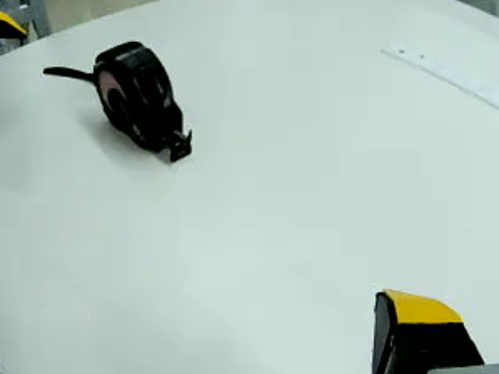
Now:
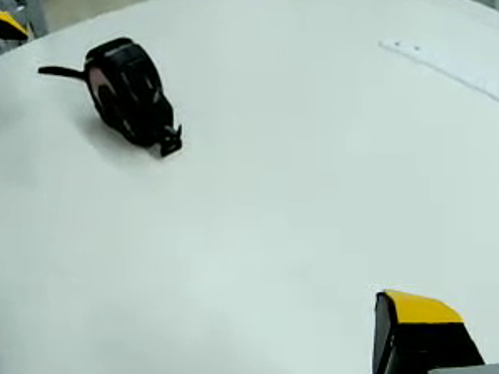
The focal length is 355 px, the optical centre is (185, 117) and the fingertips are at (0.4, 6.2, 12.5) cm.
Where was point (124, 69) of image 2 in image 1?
[135, 73]
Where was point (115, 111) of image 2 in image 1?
[125, 114]
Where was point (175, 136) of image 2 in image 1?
[185, 141]
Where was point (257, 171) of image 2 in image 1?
[265, 176]
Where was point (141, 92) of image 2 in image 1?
[151, 97]
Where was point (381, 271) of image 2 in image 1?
[380, 273]
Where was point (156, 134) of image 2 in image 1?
[165, 139]
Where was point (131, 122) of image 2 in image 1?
[140, 127]
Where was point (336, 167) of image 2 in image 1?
[342, 174]
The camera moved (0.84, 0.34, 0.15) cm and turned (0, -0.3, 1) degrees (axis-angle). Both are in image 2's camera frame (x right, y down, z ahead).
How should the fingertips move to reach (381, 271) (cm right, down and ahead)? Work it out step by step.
Match in image 1: (380, 273)
Lens distortion: too large to triangulate
Depth by eye ≈ 18.6 cm
Right of the camera ≈ 12.5 cm
Down from the camera ≈ 9.8 cm
From the fingertips = (right, down, depth) − fingertips = (12.5, 9.8, 18.6) − (0.4, 6.2, 12.5) = (12.1, 3.6, 6.1) cm
Between the fingers? no
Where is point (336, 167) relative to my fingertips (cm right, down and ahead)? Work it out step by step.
Match in image 1: (342, 174)
Lens distortion: too large to triangulate
Depth by eye ≈ 26.3 cm
Right of the camera ≈ 12.0 cm
Down from the camera ≈ 4.0 cm
From the fingertips = (right, down, depth) − fingertips = (12.0, 4.0, 26.3) − (0.4, 6.2, 12.5) = (11.6, -2.2, 13.8) cm
Between the fingers? no
